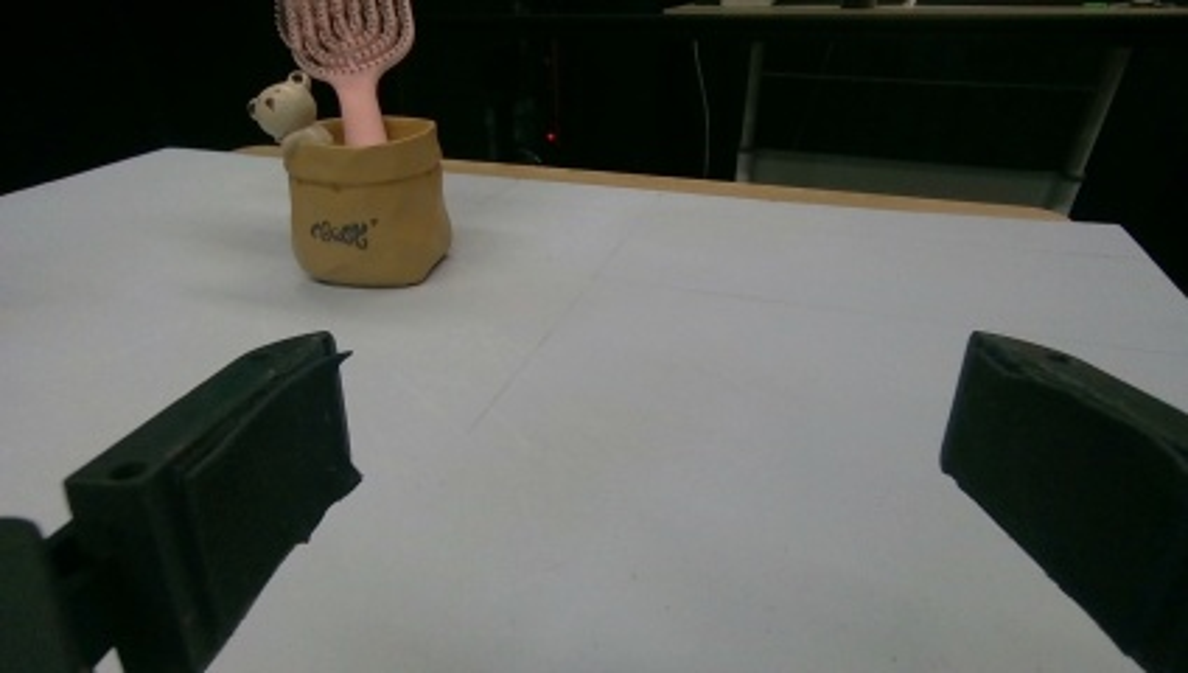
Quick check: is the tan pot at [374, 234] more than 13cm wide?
no

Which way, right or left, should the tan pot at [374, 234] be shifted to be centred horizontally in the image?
right

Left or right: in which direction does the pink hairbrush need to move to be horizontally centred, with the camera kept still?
right

